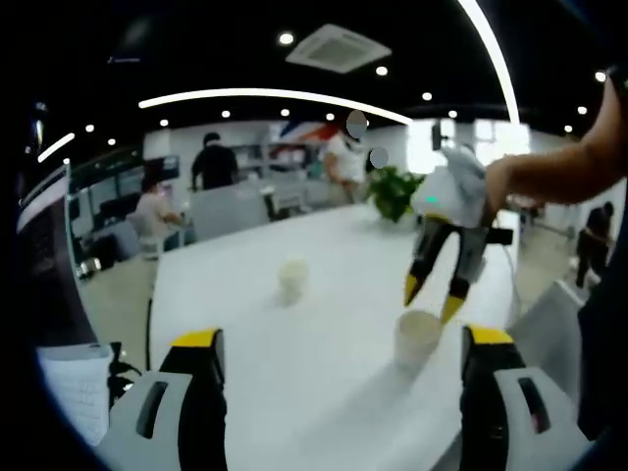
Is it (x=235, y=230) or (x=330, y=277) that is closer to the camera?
(x=330, y=277)

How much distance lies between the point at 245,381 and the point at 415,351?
0.919 feet

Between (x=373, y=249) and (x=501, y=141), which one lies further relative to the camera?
(x=501, y=141)

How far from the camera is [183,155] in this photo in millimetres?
3595

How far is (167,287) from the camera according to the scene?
527 millimetres

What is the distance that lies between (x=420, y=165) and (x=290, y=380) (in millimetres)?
6347

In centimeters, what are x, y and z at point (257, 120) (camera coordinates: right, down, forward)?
(-201.9, -316.8, 454.0)

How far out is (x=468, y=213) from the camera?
0.164 metres

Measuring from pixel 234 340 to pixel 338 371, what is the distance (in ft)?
0.731

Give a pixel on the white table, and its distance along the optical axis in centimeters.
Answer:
[324,392], 26.6 centimeters

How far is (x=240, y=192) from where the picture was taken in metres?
1.111

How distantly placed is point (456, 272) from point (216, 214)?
1146 millimetres

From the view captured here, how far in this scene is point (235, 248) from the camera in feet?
2.793

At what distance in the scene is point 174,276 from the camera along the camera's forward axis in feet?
1.982

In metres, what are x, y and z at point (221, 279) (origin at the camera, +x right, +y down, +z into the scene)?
(-0.368, 0.122, 0.599)

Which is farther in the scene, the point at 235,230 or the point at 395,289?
the point at 235,230

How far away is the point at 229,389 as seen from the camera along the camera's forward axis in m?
0.253

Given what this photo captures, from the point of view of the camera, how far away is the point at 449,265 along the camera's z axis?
0.636 metres
